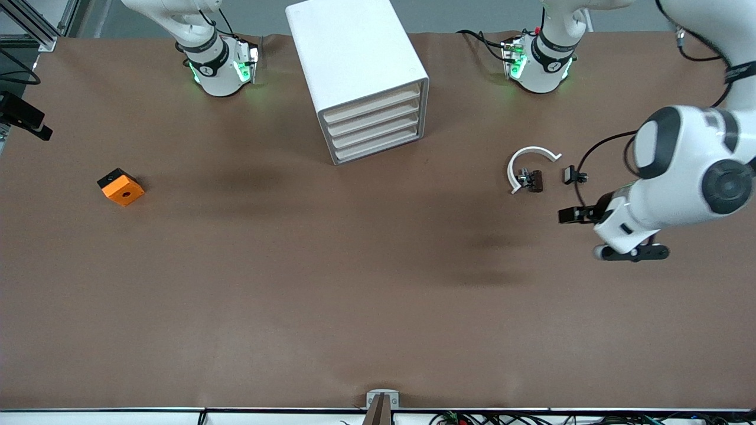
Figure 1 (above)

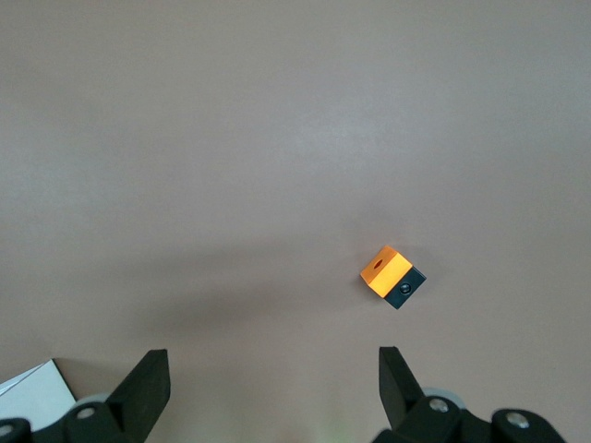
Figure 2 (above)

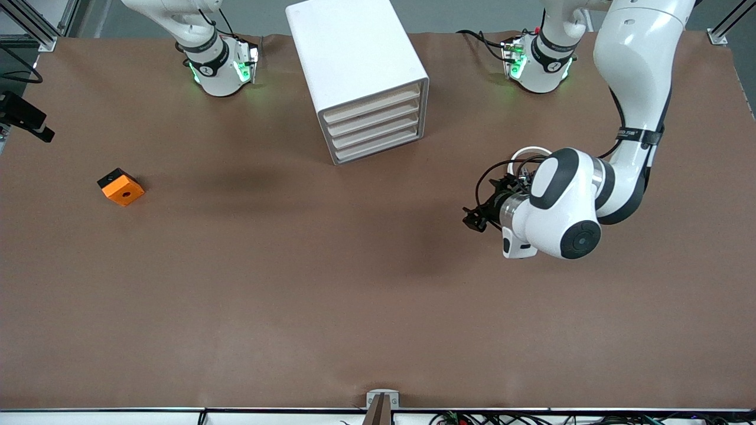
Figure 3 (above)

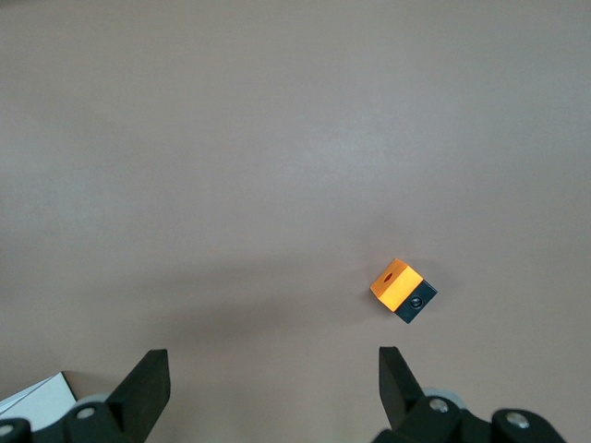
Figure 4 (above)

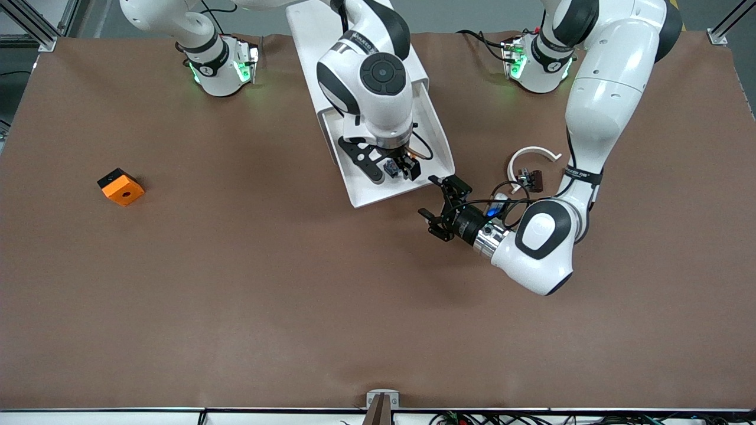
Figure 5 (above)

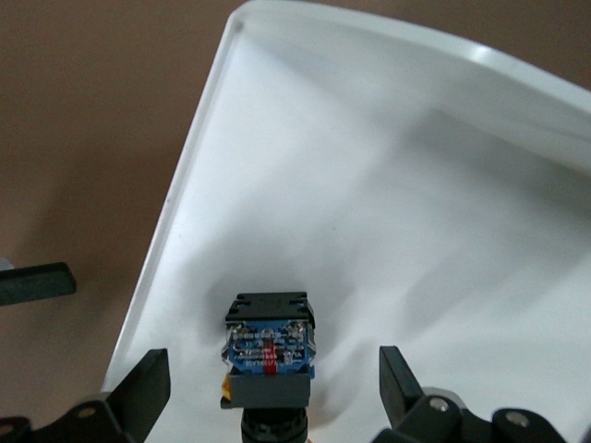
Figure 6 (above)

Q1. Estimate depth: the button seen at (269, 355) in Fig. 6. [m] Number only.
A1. 0.137

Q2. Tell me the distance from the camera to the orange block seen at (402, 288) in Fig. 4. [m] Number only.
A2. 0.562

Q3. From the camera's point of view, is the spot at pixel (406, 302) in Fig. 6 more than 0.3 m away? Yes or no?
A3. no

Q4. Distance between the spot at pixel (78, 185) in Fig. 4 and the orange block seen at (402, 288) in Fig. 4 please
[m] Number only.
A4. 0.584

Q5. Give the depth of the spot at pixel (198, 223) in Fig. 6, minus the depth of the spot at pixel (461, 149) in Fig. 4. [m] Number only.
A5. -0.461

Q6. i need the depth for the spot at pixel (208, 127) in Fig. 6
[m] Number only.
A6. 0.147

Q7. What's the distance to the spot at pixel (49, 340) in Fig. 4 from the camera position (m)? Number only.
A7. 0.652

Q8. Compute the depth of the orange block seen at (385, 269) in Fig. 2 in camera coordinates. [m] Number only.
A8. 0.571

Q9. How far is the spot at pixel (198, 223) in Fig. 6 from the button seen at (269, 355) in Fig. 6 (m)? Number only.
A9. 0.063

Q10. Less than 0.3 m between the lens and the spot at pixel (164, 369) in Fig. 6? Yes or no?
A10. yes

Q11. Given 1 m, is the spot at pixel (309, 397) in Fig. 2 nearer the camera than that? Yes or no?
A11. yes

